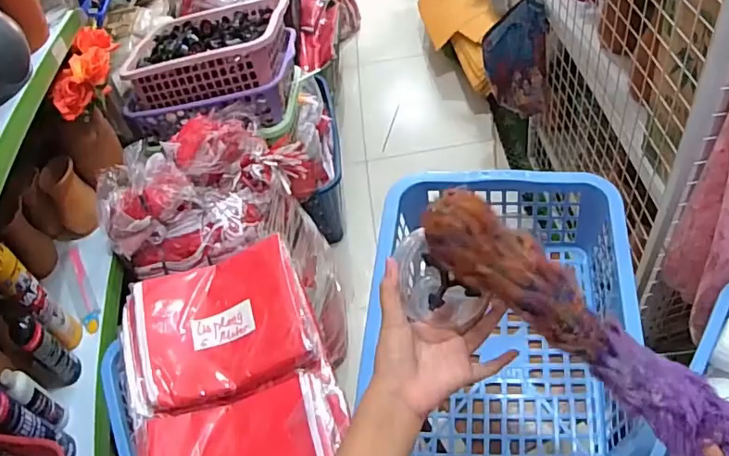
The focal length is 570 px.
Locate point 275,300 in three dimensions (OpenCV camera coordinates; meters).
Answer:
(-0.119, 0.094, 0.731)

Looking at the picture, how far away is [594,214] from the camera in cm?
73.3

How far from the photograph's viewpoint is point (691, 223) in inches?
31.23

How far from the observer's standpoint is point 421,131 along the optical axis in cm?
216.6

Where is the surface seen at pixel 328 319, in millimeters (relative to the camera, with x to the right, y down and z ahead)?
(-101, 239, 1495)

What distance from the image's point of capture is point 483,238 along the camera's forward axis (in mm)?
449

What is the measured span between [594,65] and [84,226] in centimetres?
119.6

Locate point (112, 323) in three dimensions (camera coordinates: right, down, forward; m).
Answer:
(-0.523, 0.200, 1.064)

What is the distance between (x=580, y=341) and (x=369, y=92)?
2033 millimetres

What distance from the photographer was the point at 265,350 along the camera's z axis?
0.703 m

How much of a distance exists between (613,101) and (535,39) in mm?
452

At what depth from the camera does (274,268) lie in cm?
75.3

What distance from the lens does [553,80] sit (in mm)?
1412

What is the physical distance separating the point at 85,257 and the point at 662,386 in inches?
45.22

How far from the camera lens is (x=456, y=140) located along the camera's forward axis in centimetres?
207.4

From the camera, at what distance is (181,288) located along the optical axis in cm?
78.6
